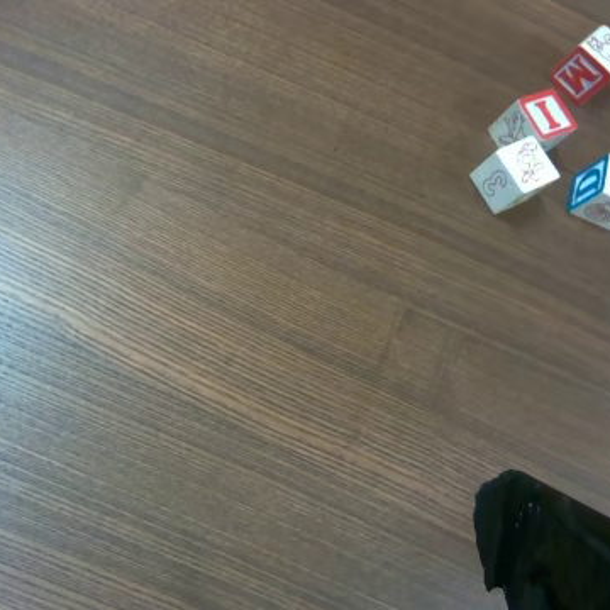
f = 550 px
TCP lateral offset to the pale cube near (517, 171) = 167 mm to the right.
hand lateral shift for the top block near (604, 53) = 243 mm to the right.
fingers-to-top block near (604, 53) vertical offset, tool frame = 65 mm up.
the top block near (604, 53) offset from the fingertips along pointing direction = 316 mm.
